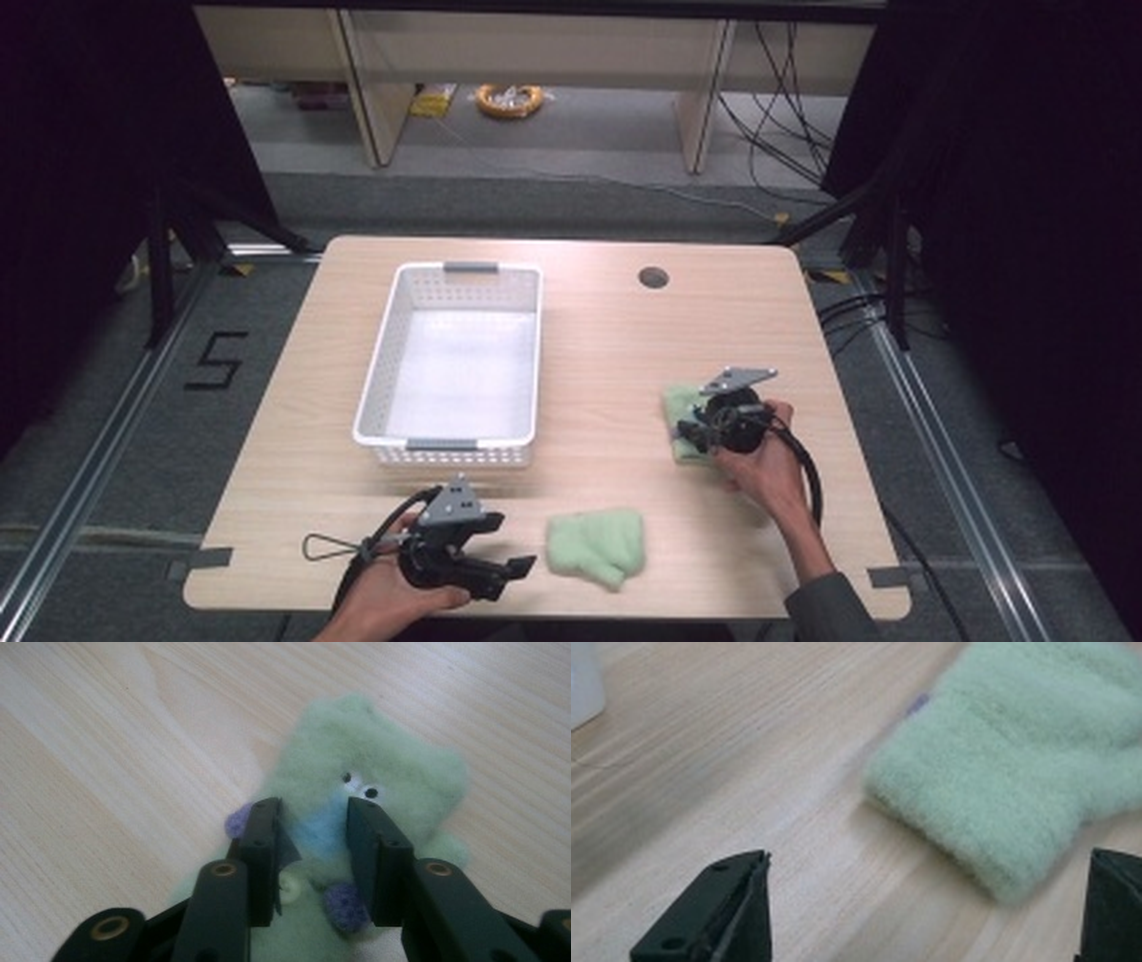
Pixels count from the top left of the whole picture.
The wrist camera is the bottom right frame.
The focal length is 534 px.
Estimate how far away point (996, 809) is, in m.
0.156
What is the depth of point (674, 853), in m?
0.140
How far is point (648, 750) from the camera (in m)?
0.155
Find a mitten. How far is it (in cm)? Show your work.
Location: (1023, 755)
Endpoints: (942, 673), (1109, 816)
Size in the image = √((1109 - 942)² + (816 - 673)²) = 220 px
True size ≈ 7.2 cm
Depth = focal length · true size / size in the image = 534 · 7.2 / 220 = 17.5 cm
